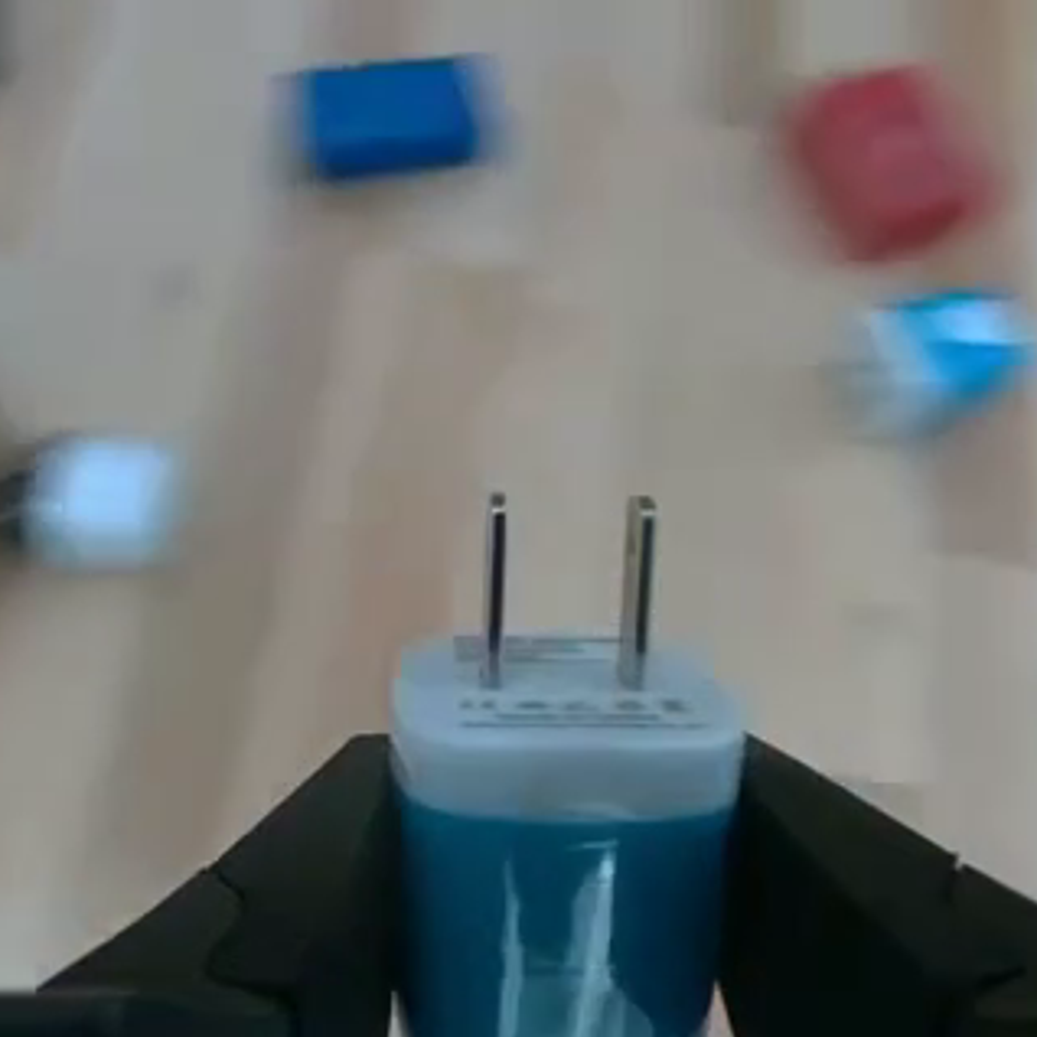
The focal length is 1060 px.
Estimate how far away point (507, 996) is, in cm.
8.6
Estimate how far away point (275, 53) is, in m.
0.369
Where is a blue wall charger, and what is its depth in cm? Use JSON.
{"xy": [572, 865], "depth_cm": 8.4}
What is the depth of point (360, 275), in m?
0.337
